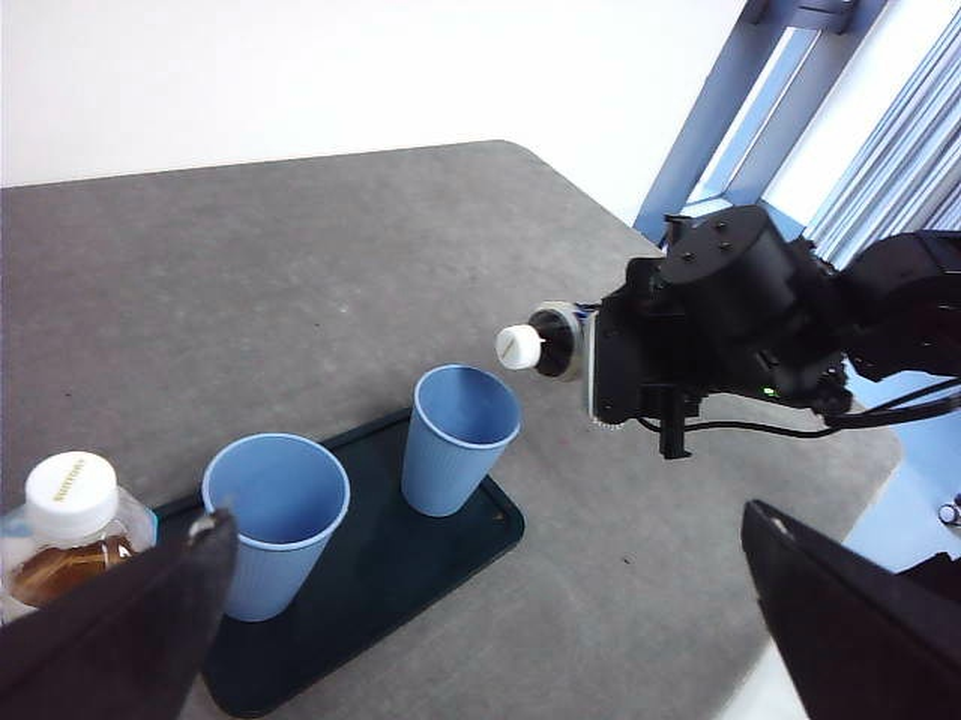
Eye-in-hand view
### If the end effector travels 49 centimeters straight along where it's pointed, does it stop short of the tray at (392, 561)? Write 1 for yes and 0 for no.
0

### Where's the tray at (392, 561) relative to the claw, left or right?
Left for the tray at (392, 561).

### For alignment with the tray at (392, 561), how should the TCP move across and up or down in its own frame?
Move 7.7 centimeters to the left and 25.7 centimeters down.

